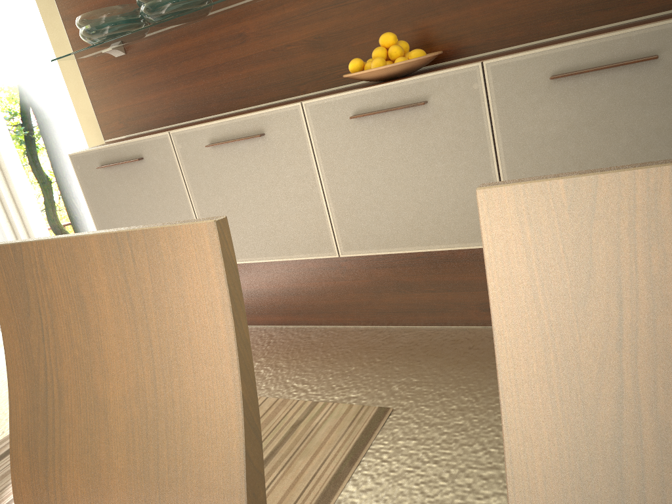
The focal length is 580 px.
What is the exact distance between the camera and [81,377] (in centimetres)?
62

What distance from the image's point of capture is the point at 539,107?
1.64 metres

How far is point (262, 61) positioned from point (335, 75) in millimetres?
328

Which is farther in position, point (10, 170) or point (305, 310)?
point (10, 170)

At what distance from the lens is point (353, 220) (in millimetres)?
2049

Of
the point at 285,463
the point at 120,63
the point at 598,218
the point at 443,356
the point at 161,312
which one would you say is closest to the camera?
the point at 598,218

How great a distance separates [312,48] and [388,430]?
1432 millimetres

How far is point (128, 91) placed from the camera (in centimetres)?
273

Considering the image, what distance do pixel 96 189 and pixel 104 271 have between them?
7.16 ft

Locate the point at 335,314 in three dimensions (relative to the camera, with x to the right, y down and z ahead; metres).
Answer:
(0.00, 0.29, 2.68)

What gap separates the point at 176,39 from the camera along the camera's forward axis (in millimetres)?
2507

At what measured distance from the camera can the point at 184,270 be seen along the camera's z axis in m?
0.53

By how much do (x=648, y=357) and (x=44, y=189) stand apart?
3.74 m

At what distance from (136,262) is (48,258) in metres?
0.13

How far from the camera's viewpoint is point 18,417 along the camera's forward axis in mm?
681

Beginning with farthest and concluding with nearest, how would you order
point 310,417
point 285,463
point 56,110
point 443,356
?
point 56,110 > point 443,356 > point 310,417 > point 285,463

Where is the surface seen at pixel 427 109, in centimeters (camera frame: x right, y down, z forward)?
(28, -44, 178)

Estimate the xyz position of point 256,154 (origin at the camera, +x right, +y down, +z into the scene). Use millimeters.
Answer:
(-292, -356, 2129)

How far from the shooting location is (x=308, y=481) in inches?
67.6

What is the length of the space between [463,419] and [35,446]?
1.41m

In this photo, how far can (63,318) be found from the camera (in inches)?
24.7

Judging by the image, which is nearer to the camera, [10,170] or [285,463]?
[285,463]

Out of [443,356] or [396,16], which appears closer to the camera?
[396,16]
